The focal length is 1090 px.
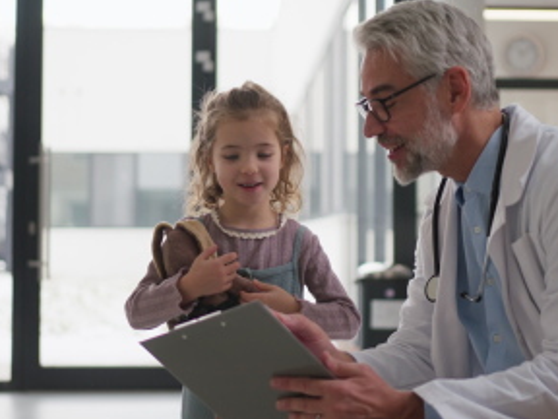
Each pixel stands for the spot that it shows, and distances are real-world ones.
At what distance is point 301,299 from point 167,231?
31 centimetres

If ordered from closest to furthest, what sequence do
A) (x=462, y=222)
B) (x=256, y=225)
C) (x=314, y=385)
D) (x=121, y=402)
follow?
(x=314, y=385)
(x=462, y=222)
(x=256, y=225)
(x=121, y=402)

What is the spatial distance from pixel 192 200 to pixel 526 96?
25.0ft

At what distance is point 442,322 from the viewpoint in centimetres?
179

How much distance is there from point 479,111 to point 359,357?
1.65 feet

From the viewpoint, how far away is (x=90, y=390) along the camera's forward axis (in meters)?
6.24

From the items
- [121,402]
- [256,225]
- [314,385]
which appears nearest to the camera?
[314,385]

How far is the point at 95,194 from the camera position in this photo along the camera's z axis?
20.9ft

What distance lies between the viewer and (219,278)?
2070mm

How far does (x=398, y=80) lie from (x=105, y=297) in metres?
4.81

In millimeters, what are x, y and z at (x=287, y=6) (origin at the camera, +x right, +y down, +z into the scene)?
(54, -1249, 6734)

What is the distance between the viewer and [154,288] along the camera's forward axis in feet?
7.23

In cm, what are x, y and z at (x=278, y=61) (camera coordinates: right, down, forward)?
(-1, -90, 661)

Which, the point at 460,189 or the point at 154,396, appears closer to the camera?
the point at 460,189

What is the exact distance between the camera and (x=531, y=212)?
160 cm

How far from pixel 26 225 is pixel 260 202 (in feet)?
13.8

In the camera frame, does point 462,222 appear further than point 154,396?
No

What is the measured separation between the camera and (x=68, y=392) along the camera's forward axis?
6.18m

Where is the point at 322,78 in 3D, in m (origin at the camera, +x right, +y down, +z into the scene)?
(0.29, -0.87, 7.25)

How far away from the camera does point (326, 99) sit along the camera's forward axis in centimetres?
721

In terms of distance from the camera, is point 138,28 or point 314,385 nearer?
point 314,385

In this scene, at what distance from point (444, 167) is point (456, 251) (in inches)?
5.5

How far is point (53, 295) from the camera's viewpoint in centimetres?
632
